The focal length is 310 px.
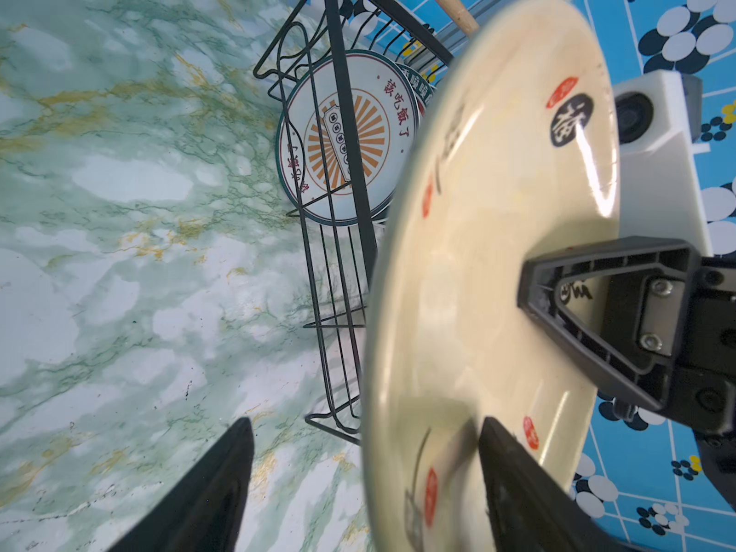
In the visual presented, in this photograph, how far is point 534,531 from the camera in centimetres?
7.0

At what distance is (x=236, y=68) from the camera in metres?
0.348

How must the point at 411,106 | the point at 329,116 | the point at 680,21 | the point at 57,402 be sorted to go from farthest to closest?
1. the point at 680,21
2. the point at 329,116
3. the point at 411,106
4. the point at 57,402

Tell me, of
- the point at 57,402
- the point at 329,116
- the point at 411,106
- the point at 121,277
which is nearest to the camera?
the point at 57,402

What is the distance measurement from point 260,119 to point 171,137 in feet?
0.364

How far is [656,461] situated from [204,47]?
0.923m

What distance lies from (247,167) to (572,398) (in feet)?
1.140

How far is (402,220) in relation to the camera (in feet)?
0.177

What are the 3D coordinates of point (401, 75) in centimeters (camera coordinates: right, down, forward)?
(3.4, -19.2, 30.7)

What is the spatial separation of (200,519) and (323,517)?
359mm

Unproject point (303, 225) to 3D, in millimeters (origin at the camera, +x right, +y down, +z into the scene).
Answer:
(-81, -62, 387)

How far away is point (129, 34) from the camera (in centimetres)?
26.7

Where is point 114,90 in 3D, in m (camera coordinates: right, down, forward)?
(-0.222, -0.151, 0.254)

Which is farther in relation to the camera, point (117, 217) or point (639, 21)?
point (639, 21)

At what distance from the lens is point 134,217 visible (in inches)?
10.11

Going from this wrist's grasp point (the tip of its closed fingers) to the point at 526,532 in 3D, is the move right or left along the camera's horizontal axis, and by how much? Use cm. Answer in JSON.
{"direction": "right", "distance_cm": 3.9}

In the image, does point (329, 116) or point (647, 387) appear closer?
point (647, 387)

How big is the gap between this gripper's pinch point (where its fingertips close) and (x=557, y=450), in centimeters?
9.5

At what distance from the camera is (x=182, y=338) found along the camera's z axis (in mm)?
275

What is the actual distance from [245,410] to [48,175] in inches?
9.65

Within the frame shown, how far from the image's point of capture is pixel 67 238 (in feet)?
0.734

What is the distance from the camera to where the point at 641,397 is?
124mm

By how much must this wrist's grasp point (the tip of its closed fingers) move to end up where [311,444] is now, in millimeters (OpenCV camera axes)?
(-63, 135, 266)

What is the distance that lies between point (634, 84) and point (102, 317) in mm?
358

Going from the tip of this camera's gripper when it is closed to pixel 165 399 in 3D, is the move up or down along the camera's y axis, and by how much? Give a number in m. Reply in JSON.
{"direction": "down", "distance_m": 0.051}

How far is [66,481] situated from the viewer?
21.3cm
